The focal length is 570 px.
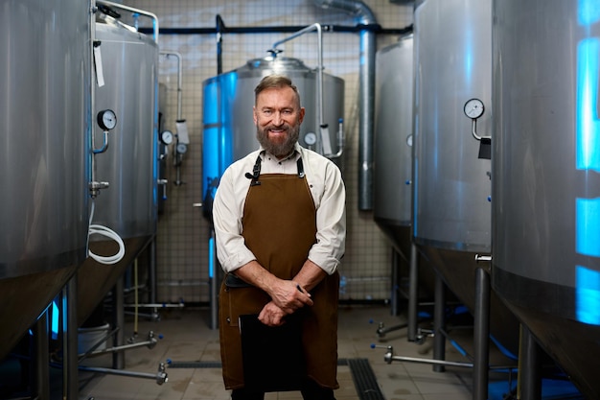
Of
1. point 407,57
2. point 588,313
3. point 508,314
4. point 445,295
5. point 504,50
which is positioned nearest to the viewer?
point 588,313

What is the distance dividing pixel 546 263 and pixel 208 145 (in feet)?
10.8

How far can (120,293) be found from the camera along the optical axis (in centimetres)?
342

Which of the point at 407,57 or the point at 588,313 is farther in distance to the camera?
the point at 407,57

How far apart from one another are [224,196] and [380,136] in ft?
8.20

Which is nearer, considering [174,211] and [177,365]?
[177,365]

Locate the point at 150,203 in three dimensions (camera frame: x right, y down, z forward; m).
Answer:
(-0.84, 0.02, 3.20)

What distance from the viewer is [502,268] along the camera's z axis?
1576 millimetres

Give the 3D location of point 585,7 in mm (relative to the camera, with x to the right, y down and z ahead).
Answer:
(613, -414, 1229)

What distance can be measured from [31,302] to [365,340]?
2742 millimetres

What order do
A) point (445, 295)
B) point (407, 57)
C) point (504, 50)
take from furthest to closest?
point (407, 57) > point (445, 295) > point (504, 50)

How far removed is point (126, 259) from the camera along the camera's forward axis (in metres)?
3.09

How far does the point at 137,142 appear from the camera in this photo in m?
3.05

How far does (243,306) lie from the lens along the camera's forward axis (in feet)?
6.41

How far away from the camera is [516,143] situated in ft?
4.82

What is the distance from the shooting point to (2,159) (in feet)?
4.75

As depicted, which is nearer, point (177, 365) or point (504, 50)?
point (504, 50)

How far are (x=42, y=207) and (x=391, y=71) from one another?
10.00ft

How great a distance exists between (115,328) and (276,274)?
6.10 feet

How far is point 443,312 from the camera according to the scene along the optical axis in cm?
334

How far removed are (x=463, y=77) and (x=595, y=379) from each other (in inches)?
57.2

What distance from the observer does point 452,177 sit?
254 cm

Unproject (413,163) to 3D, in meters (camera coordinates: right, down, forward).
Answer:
(0.60, -0.19, 3.00)
